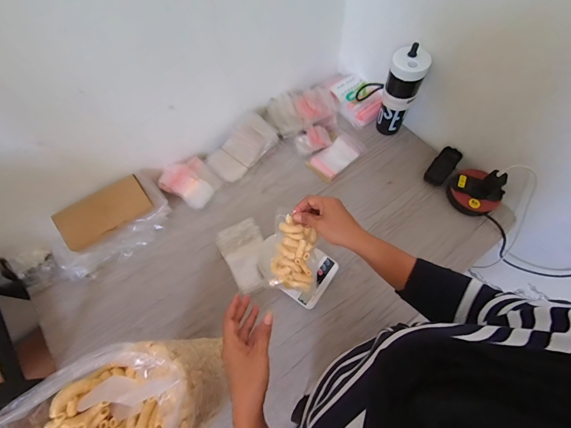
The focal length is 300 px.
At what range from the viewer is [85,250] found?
703 millimetres

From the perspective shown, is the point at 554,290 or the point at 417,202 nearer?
the point at 417,202

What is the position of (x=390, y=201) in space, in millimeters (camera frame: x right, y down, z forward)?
(273, -32, 767)

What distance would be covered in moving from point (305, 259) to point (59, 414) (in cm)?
39.3

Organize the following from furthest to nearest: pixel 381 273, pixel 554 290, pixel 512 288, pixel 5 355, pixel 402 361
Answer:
pixel 512 288 → pixel 554 290 → pixel 5 355 → pixel 381 273 → pixel 402 361

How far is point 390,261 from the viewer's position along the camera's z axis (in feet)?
1.50

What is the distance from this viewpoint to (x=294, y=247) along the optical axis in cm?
52.0

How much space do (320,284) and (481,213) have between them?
43.7cm

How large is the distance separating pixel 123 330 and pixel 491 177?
0.95 metres

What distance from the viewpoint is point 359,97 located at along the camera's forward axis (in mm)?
873

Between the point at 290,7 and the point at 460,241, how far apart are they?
782mm

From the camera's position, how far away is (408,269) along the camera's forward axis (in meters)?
0.45

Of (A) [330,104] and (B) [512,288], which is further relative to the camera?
(B) [512,288]

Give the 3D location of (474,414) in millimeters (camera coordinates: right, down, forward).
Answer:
(132, 140, 206)

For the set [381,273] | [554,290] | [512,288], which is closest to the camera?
[381,273]

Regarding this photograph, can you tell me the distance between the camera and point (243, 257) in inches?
29.07

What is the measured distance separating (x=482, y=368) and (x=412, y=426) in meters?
0.07

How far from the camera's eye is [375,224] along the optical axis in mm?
765

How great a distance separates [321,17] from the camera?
33.18 inches

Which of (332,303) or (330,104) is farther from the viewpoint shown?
(330,104)

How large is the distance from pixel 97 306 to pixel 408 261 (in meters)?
0.71

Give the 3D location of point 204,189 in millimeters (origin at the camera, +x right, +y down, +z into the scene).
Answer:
(-221, -65, 804)

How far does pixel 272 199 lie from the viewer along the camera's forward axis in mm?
825
